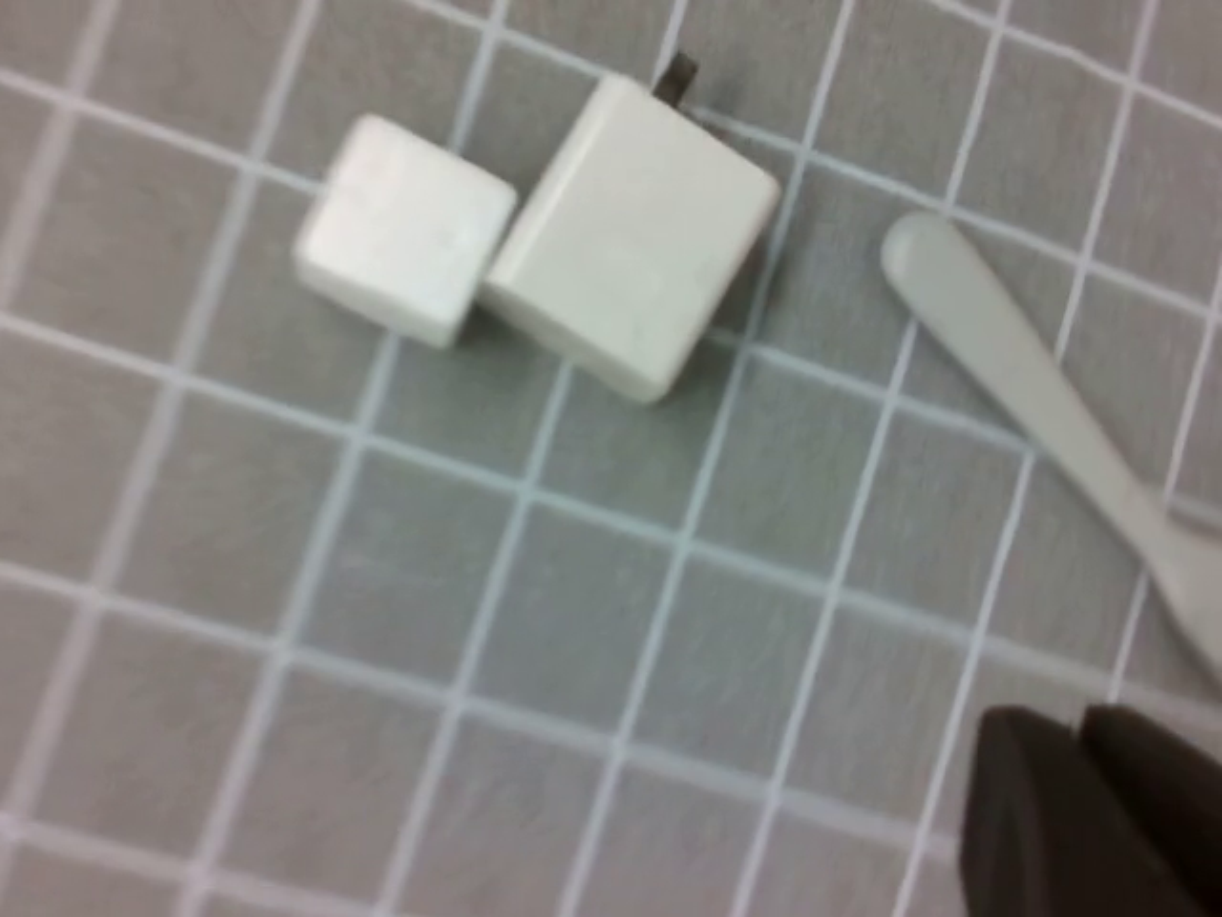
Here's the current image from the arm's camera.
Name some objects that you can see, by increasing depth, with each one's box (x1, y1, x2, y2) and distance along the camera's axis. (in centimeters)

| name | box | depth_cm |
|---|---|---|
| small white cube | [294, 115, 516, 348] | 23.5 |
| small white cube | [483, 76, 779, 401] | 24.4 |
| white plastic spoon | [882, 214, 1222, 674] | 28.2 |

